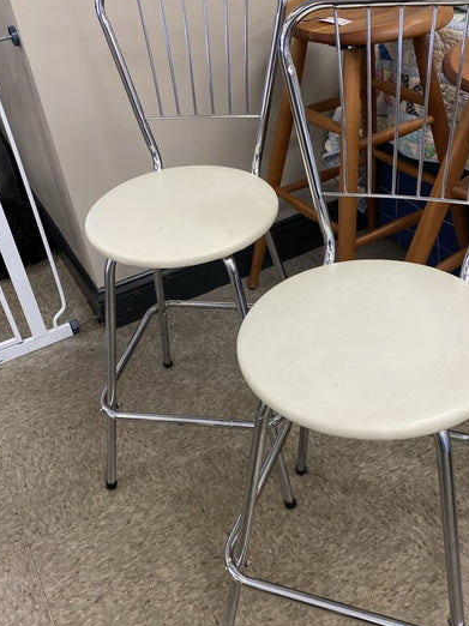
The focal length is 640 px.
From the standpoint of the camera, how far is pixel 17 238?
2.37 metres

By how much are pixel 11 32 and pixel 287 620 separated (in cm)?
150

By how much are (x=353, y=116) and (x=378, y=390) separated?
805 millimetres

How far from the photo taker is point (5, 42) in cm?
183

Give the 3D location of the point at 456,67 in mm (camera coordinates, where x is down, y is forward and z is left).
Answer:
(-432, 1118, -391)

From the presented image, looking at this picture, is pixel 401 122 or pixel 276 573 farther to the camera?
pixel 401 122

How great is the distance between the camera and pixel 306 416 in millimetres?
798

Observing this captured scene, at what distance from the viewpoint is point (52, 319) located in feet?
6.95

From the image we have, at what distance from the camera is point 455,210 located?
165 centimetres

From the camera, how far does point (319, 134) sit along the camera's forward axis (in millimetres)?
2083

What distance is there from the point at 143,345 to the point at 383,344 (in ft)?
3.87

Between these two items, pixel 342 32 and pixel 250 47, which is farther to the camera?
pixel 250 47

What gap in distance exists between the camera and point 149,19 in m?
1.69

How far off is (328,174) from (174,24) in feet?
1.95

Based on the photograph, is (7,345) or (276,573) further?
(7,345)

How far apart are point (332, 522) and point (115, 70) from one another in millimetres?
1268

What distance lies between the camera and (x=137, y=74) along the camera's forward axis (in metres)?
1.74

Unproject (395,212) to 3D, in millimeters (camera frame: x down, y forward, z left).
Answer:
(-325, 2058, -522)

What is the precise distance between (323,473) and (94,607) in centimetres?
58

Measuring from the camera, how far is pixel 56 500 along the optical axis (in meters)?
1.52

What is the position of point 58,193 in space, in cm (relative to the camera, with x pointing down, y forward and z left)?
(-38, 204, 56)
